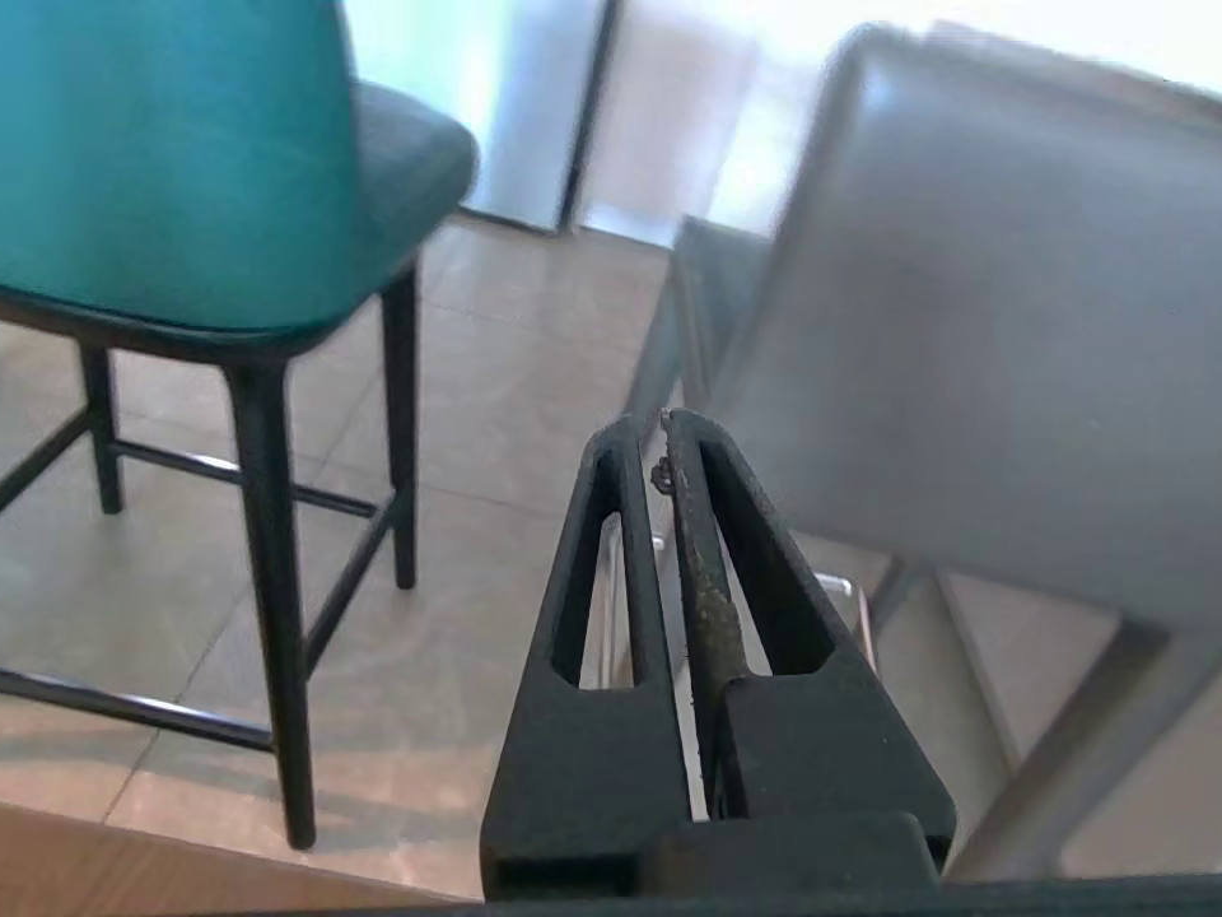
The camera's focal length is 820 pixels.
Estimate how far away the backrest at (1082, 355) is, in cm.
44.2
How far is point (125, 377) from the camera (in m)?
1.343
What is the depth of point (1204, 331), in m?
0.402
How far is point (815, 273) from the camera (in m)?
0.406
